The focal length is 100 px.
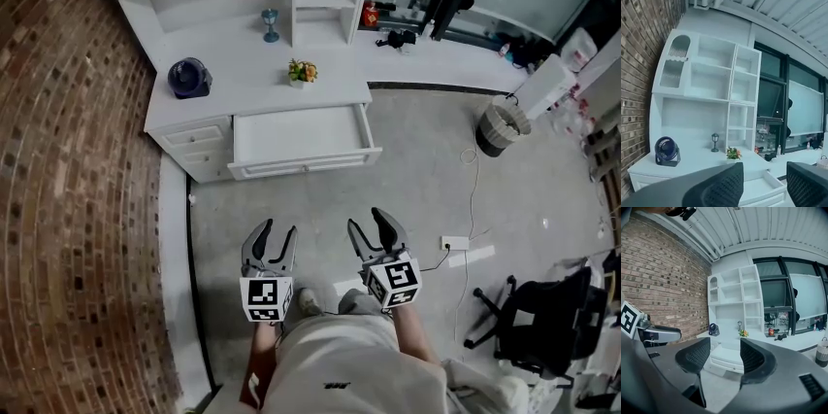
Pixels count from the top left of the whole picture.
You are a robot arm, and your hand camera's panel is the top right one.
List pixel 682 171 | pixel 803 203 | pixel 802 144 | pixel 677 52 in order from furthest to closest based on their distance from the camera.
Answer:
pixel 802 144, pixel 677 52, pixel 682 171, pixel 803 203

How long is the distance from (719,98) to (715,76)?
254 millimetres

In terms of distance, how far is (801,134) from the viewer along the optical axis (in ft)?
6.032

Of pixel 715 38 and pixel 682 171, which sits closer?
pixel 682 171

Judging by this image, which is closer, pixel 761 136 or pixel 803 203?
pixel 803 203

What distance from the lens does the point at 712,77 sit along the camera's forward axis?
1253mm

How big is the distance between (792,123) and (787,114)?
32.8cm

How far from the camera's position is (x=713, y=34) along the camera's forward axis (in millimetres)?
1414

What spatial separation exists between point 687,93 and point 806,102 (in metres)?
2.523

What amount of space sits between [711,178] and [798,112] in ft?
8.104

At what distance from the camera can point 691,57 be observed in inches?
38.67

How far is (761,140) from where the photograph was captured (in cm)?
184.4

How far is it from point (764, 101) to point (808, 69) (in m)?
1.744

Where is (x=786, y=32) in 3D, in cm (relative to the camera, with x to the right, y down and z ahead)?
(104.1, -139.9, 151.9)

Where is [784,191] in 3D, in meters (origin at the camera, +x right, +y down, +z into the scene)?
(0.292, 0.504, 0.395)

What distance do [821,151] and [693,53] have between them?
3097 mm

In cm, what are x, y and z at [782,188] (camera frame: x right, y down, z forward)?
(27.6, 48.0, 39.5)

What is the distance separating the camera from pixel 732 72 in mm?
1034

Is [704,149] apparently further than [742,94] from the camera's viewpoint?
No

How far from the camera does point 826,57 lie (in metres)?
1.737

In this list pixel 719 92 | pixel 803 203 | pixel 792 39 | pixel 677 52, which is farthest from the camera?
pixel 792 39

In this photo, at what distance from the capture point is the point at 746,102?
1026mm

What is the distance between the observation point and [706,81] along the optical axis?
1.242 meters
